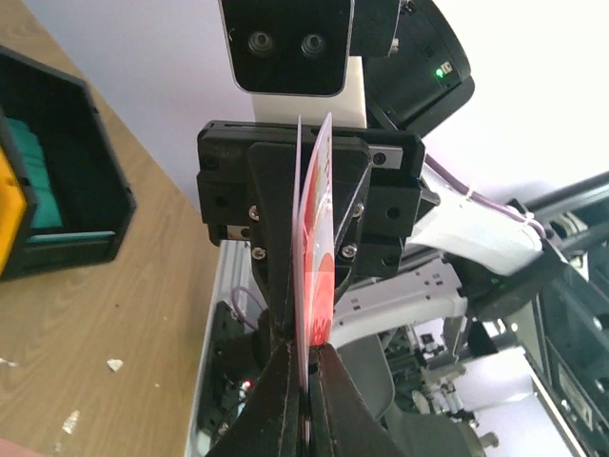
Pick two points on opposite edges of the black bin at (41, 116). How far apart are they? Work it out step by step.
Physical size ≈ 18.3 cm
Edges: (68, 74), (68, 267)
Size in the image = 267 - 74 = 193 px
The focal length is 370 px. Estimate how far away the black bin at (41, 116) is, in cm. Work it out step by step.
Depth = focal length · physical size / size in the image = 370 · 18.3 / 193 = 35.1 cm
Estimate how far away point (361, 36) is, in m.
0.128
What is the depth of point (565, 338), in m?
4.513
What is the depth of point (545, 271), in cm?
38.6
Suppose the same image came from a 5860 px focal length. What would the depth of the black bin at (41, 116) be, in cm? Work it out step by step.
Depth = focal length · physical size / size in the image = 5860 · 18.3 / 193 = 555.6 cm
